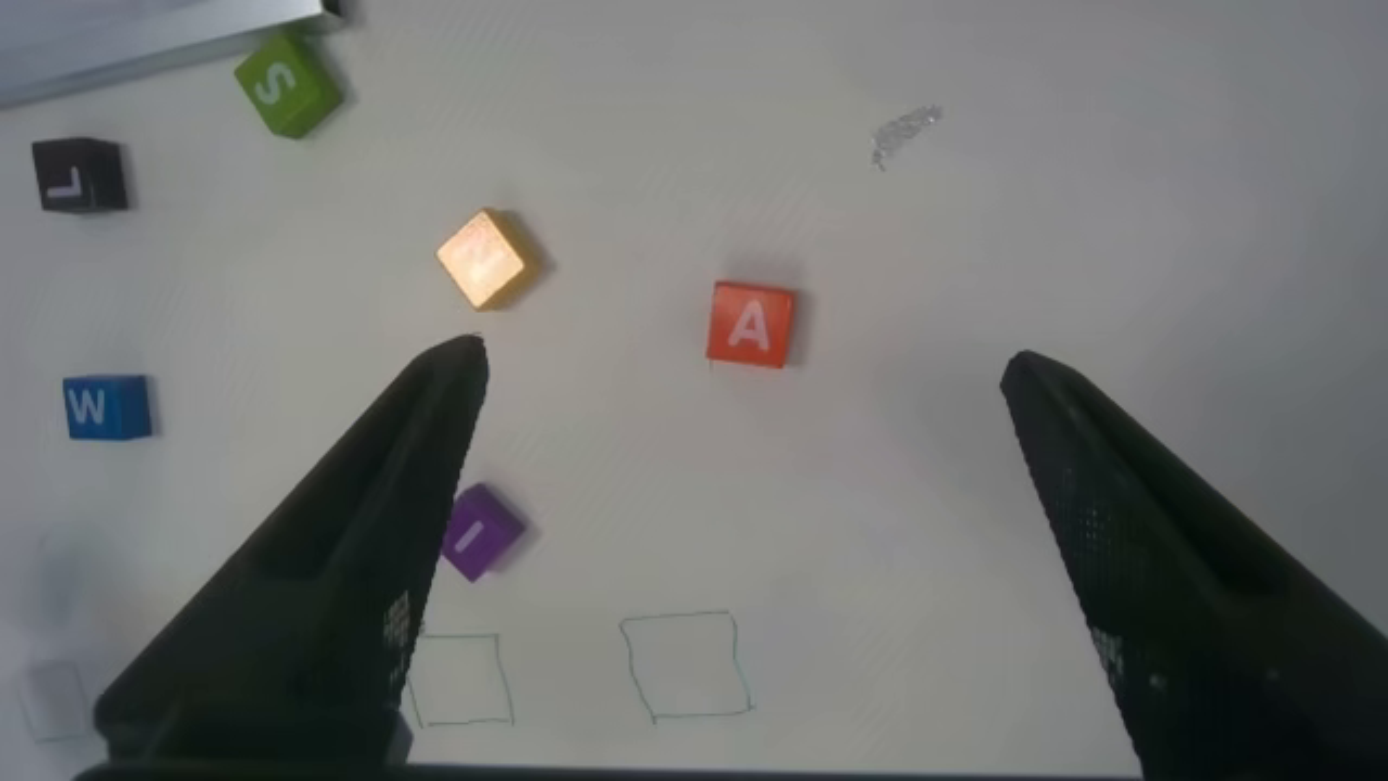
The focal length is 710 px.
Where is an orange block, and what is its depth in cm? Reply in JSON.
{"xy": [753, 311], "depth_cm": 26.5}
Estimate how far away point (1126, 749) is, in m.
0.279
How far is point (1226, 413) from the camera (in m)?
0.257
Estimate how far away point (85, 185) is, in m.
0.306
